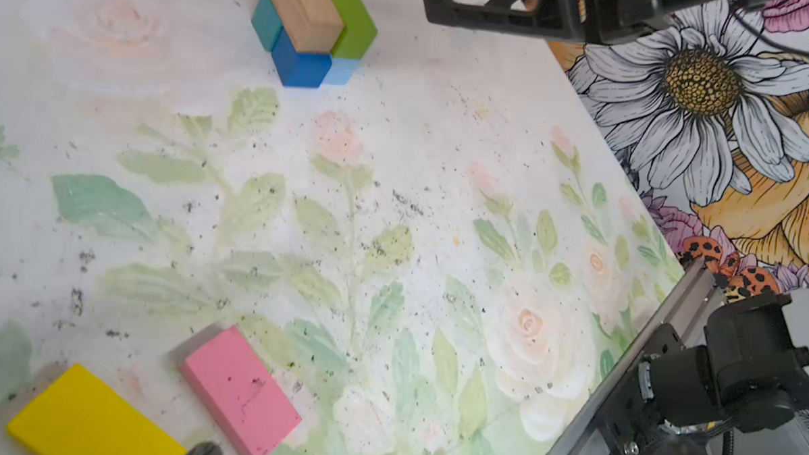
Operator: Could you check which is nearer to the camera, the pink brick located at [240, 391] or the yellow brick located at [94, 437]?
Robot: the yellow brick
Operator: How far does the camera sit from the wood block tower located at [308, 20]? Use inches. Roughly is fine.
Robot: 12 in
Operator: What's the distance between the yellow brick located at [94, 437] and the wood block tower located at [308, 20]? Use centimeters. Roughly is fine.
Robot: 25 cm
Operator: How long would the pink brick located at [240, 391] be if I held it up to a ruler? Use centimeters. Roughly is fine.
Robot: 6 cm
